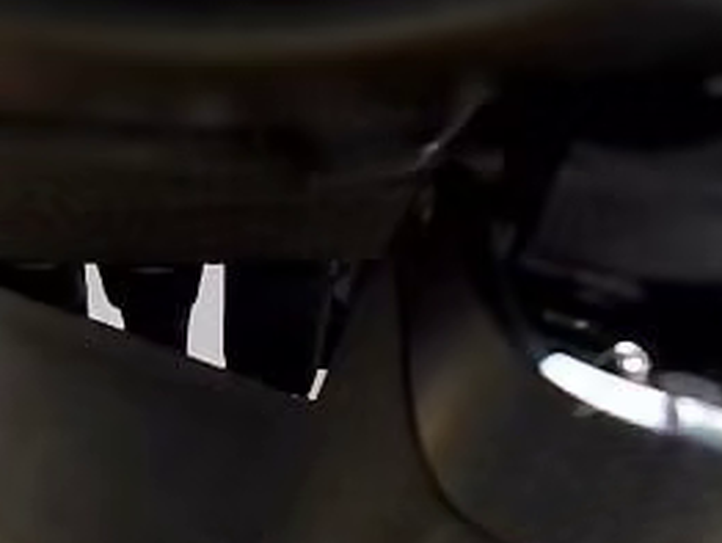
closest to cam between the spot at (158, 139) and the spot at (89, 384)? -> the spot at (158, 139)
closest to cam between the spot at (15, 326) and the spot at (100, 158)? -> the spot at (100, 158)
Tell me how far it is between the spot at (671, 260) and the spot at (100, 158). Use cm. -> 4.4 centimetres
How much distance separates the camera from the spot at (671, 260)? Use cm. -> 6.8 centimetres
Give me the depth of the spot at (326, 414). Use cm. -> 7.5 centimetres
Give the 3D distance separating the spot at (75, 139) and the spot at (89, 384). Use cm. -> 4.1 centimetres
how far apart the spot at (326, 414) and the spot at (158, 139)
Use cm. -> 2.8 centimetres
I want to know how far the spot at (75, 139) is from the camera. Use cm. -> 6.3 centimetres
